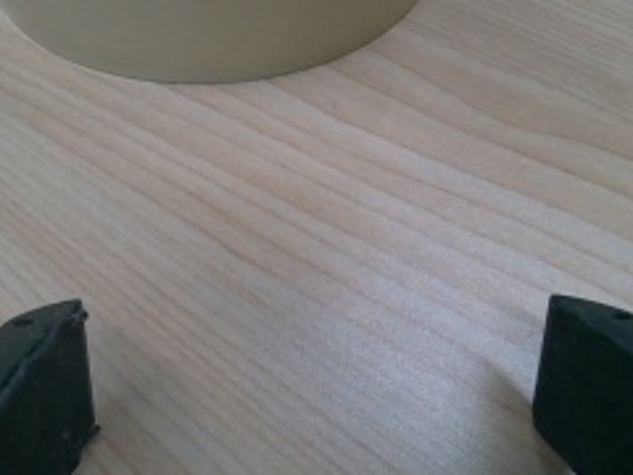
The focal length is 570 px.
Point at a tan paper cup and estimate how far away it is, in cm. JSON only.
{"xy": [183, 27], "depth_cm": 12.8}
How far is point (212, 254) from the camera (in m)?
0.118
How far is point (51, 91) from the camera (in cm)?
14.0
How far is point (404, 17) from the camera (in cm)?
15.4
